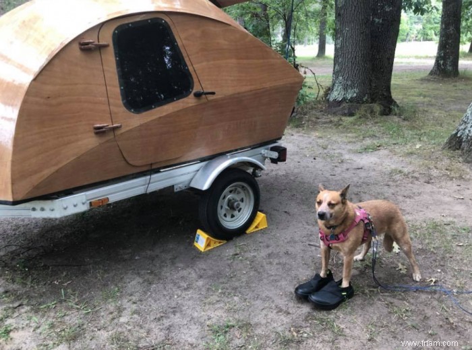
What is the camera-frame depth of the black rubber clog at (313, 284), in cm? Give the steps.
Opposite edges: (296, 296), (331, 271)
True size across the view ≈ 36.3 cm
Size in pixels = √((331 - 296)² + (296 - 271)²) = 43 px
Focal length ≈ 390 px
Depth = focal length · true size / size in pixels = 390 · 36.3 / 43 = 329.2 cm
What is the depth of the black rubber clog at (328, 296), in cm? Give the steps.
Opposite edges: (315, 307), (351, 284)
True size across the view ≈ 35.0 cm
Size in pixels = √((351 - 315)² + (307 - 284)²) = 43 px
Depth = focal length · true size / size in pixels = 390 · 35.0 / 43 = 317.4 cm
